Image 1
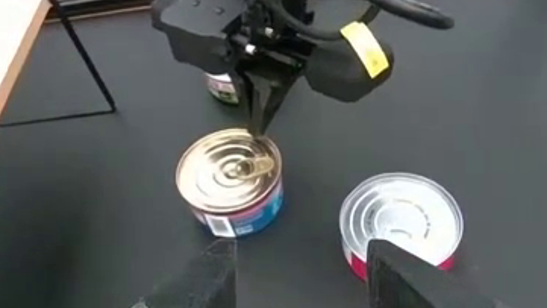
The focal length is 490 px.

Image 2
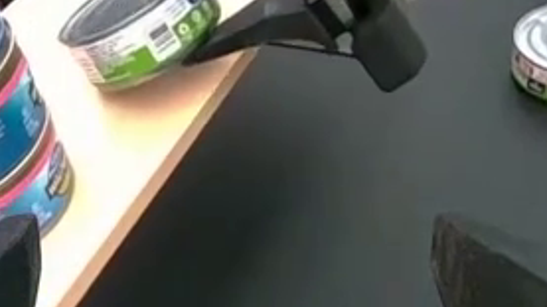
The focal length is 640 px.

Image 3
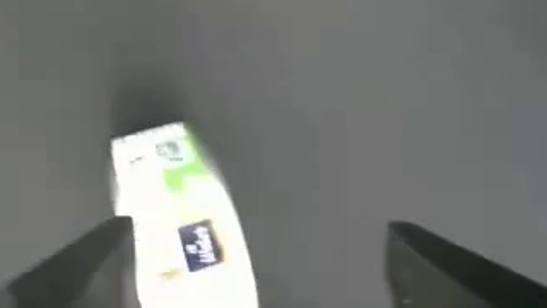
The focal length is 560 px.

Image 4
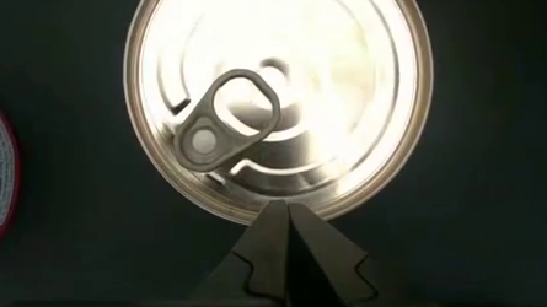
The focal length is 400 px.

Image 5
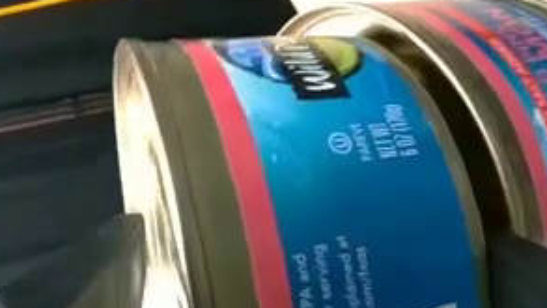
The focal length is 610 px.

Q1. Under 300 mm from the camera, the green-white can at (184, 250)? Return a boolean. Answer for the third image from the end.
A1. true

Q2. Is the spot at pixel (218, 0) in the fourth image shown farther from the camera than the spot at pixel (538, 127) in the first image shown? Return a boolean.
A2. false

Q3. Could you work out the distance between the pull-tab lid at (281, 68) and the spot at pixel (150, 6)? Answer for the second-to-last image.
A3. 47 mm

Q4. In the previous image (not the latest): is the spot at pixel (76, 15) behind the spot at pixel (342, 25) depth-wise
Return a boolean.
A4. true

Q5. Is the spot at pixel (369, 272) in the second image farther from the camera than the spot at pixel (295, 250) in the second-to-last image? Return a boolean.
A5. true

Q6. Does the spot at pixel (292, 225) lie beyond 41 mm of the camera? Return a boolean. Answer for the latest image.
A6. true

